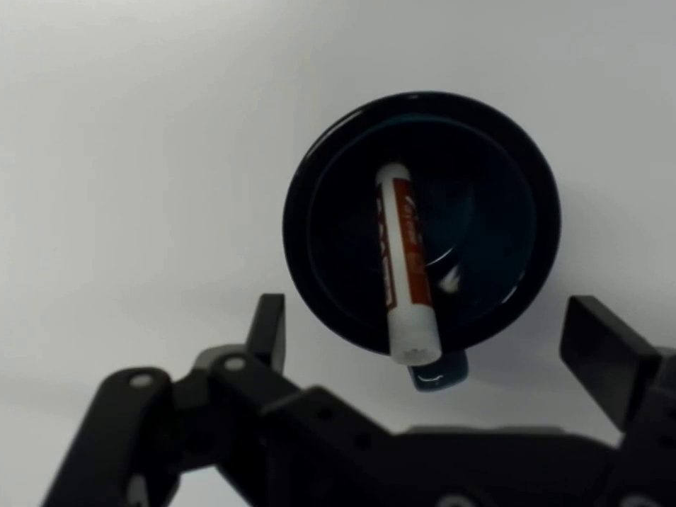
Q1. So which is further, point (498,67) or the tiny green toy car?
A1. tiny green toy car not visible

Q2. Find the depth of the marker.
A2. ~20.7 cm

